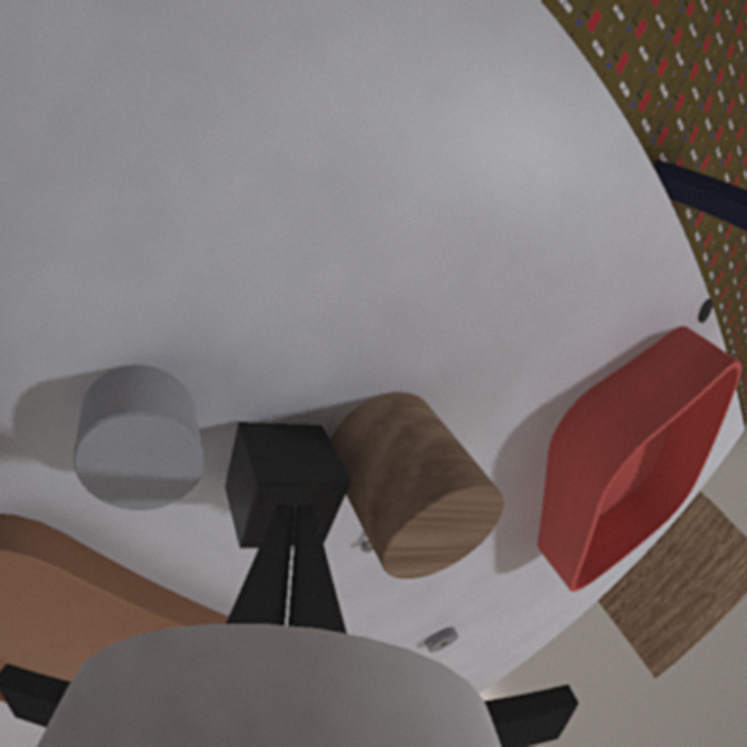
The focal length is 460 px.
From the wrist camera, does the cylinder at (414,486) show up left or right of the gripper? right
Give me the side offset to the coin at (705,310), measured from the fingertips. 0.286 m right
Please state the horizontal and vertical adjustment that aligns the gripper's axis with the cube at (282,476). 0.005 m left and 0.008 m up
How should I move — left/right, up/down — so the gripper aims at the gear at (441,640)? 0.120 m right and 0.236 m down
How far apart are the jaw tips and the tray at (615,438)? 0.181 m
